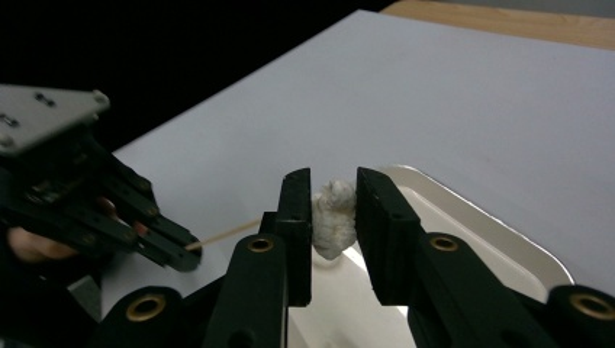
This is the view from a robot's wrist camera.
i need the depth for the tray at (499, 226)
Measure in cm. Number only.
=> 18.9
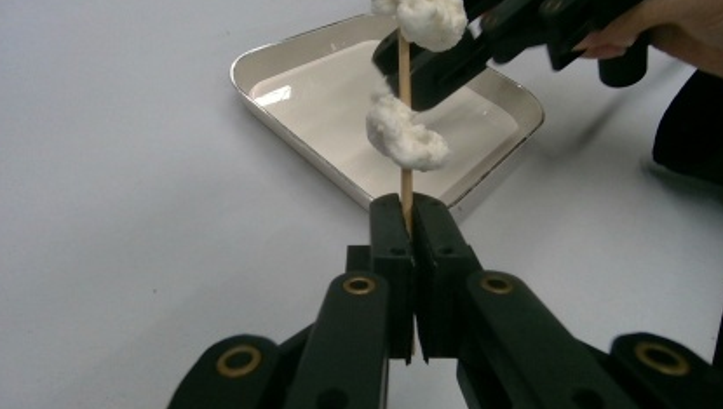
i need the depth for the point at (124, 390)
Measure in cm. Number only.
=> 12.3
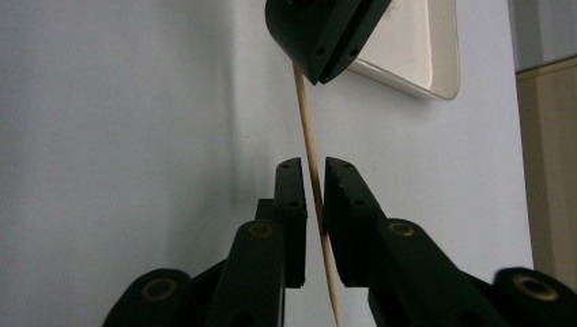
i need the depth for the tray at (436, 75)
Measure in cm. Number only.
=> 21.7
